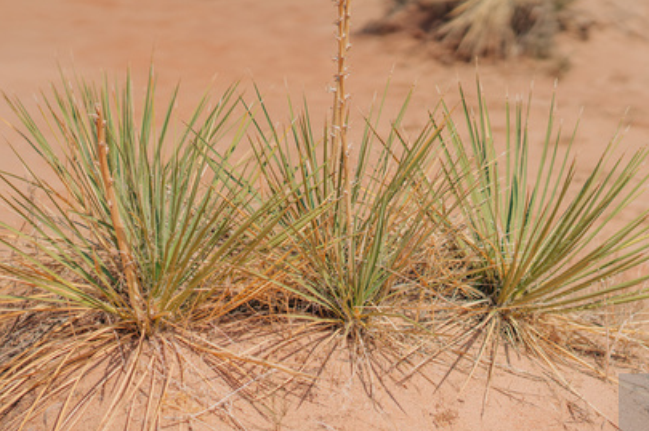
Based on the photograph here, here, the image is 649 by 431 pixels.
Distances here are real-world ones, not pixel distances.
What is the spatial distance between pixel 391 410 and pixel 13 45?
663 centimetres

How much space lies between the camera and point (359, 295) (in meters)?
2.91

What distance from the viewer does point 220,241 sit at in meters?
3.09

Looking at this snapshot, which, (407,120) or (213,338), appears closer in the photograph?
(213,338)

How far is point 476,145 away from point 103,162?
5.03 feet

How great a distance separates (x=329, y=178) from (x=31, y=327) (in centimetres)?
125

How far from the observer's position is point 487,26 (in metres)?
7.31

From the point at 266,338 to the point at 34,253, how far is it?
1.29 metres

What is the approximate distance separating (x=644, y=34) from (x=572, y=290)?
18.4 ft

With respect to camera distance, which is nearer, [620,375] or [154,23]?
[620,375]

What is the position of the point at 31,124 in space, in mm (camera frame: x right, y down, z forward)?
(-1111, -349, 3043)

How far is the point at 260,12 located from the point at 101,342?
660cm

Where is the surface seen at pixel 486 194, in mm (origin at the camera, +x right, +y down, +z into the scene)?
(682, -88, 3280)

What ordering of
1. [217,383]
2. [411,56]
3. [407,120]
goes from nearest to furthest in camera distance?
[217,383], [407,120], [411,56]

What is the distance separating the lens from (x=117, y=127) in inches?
128

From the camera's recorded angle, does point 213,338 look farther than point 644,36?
No

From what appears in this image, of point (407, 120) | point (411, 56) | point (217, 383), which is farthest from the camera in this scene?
point (411, 56)

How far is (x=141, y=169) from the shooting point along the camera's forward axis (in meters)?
3.01

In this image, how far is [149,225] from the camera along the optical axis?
2957mm

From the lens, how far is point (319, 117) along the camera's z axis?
595 cm

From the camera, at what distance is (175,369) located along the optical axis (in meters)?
2.85

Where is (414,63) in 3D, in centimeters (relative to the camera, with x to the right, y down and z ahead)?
(86, -146, 748)

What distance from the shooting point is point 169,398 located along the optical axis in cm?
279
